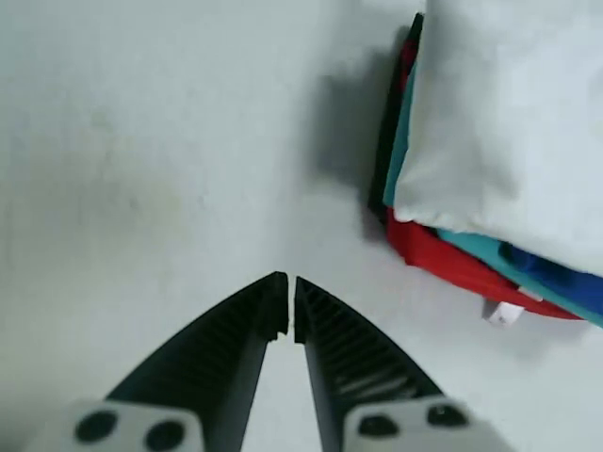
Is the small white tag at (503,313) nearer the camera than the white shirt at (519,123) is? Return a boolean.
false
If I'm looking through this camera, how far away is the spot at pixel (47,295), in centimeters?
21.3 cm
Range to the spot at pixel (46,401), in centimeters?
20.3 cm
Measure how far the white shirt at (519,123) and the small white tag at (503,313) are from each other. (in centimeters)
13.0 cm
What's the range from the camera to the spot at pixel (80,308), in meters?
0.215 m
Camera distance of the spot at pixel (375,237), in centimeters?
25.5 cm
